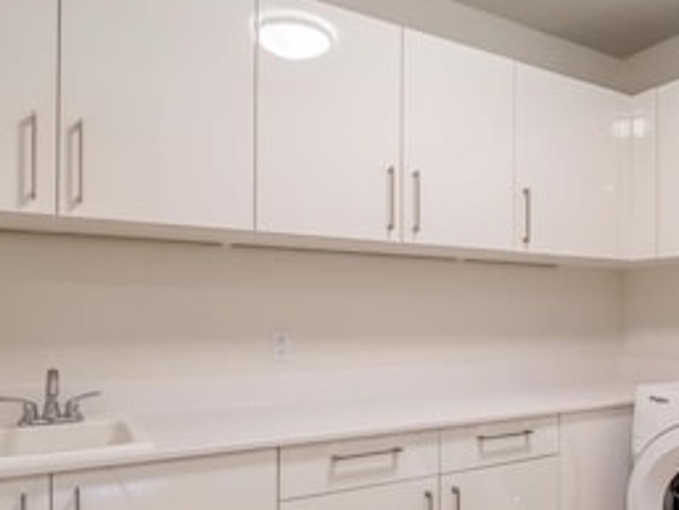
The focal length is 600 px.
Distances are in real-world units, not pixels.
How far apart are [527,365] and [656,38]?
165 centimetres

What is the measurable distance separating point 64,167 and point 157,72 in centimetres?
34

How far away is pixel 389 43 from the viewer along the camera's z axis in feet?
6.55

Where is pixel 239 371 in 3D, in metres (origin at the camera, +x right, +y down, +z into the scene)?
(-0.31, 0.41, 2.08)

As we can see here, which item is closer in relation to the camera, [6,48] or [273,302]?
[6,48]

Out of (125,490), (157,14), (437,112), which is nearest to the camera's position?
(125,490)

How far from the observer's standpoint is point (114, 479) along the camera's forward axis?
4.52 feet

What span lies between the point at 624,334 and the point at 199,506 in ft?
7.25

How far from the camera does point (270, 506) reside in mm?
1497

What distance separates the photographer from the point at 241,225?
1782 millimetres

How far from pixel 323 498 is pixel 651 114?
1.93m

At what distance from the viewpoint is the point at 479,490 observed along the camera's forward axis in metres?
1.73

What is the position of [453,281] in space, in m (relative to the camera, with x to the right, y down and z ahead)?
(0.50, 0.13, 2.44)

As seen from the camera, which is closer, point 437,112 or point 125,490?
point 125,490

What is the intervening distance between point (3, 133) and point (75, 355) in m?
0.66

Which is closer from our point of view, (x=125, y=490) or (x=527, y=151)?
(x=125, y=490)

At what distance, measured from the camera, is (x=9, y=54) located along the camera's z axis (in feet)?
5.29

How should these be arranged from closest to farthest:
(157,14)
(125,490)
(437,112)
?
1. (125,490)
2. (157,14)
3. (437,112)

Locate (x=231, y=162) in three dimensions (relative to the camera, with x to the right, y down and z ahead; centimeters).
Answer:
(-27, -24, 178)

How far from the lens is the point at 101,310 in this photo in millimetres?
1948

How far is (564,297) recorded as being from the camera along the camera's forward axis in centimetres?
266

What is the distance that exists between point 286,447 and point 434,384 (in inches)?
37.4

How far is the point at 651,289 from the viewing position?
261 cm
